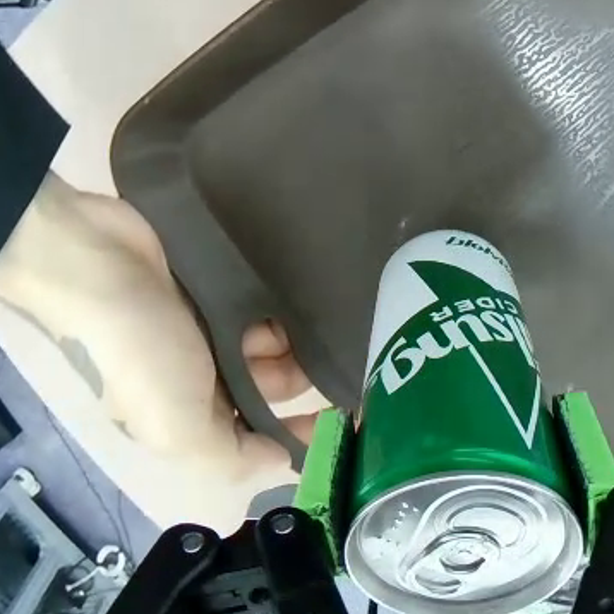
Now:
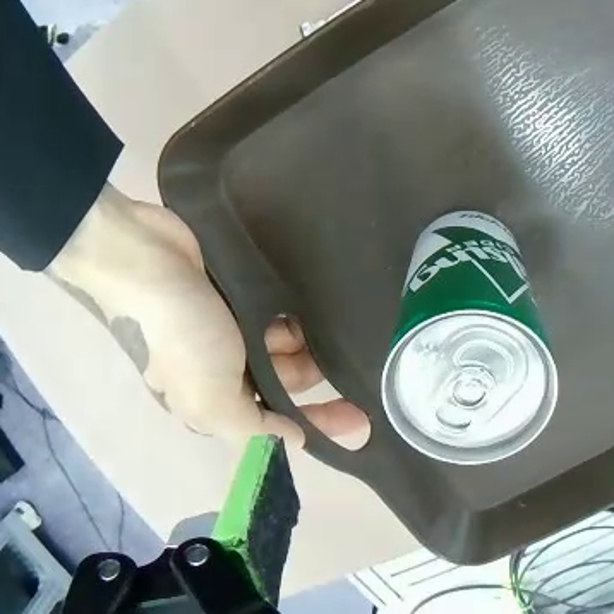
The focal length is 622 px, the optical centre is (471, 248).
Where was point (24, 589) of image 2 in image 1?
[25, 557]
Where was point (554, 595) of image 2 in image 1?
hidden
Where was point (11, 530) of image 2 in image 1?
[10, 498]
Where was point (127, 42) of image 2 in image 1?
out of view
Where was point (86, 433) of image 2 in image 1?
[70, 413]
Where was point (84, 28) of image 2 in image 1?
out of view
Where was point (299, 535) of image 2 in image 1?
hidden
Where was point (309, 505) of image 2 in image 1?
hidden
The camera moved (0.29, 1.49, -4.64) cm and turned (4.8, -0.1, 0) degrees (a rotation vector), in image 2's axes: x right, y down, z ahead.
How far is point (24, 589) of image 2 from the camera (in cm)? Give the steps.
Same point in image 1: (25, 557)
Lens distortion: too large to triangulate
Depth: about 159.2 cm
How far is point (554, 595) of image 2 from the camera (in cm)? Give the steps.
Same point in image 1: hidden, so can't triangulate
Depth: about 80.1 cm
